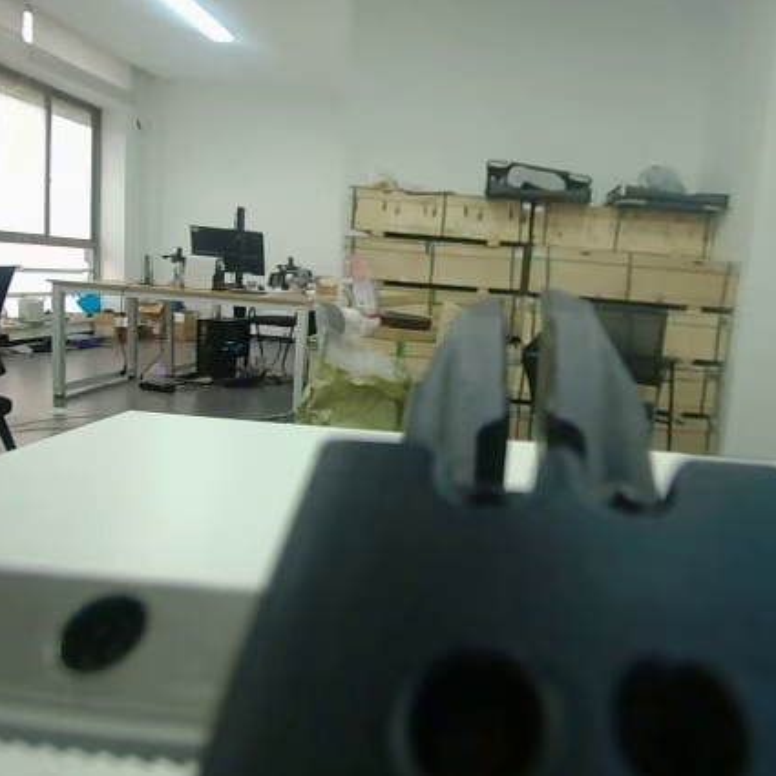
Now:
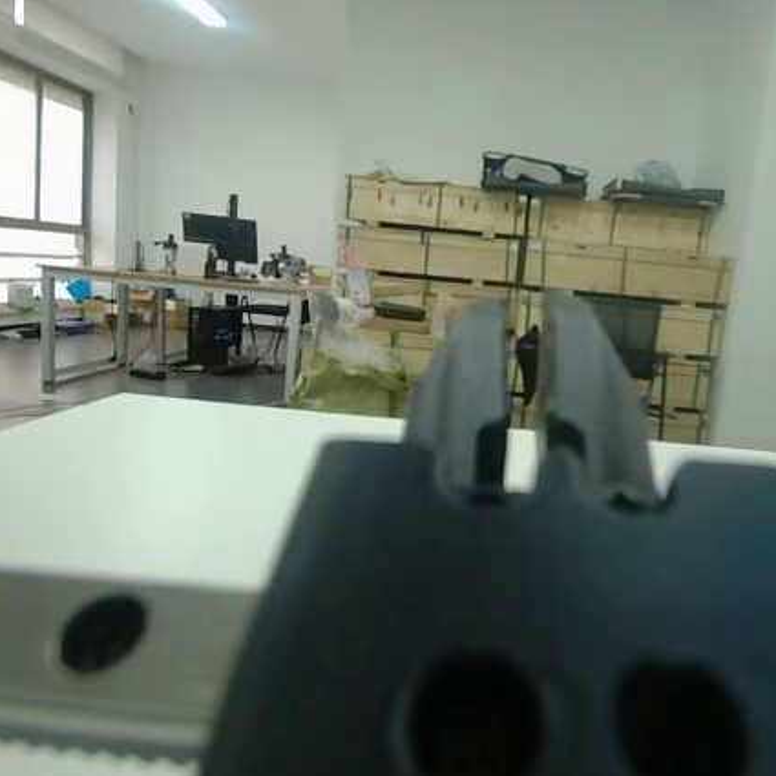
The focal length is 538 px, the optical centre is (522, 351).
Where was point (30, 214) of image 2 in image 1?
[40, 229]
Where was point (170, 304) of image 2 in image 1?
[179, 316]
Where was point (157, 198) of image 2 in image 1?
[165, 211]
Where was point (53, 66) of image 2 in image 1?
[62, 83]
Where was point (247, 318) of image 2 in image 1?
[255, 329]
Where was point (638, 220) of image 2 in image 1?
[642, 225]
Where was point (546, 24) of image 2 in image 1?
[548, 34]
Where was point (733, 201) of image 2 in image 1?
[737, 206]
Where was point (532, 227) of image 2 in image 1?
[536, 234]
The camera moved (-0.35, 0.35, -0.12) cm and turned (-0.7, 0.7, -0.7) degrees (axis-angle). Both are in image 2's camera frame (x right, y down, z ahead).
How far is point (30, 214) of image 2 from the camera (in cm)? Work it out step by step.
Match in image 1: (40, 229)
Lens distortion: too large to triangulate
Estimated depth ≈ 431.0 cm
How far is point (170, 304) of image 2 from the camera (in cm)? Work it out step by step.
Match in image 1: (179, 316)
Lens distortion: small
Without the rotation = (179, 316) rotated by (0.7, -0.7, 0.7) degrees = (170, 305)
Disparity in y = 305 - 304 = 1 px, too small to triangulate
Estimated depth ≈ 410.0 cm
